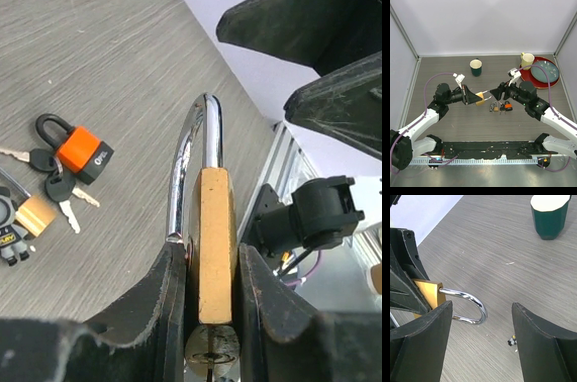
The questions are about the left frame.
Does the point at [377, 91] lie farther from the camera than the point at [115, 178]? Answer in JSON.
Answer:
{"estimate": false}
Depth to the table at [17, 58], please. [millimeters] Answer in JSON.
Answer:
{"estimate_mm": 388}
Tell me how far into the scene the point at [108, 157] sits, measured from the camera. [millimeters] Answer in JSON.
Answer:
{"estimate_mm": 392}
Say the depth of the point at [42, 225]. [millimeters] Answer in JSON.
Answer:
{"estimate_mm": 328}
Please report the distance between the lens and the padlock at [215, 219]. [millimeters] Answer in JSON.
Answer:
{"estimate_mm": 114}
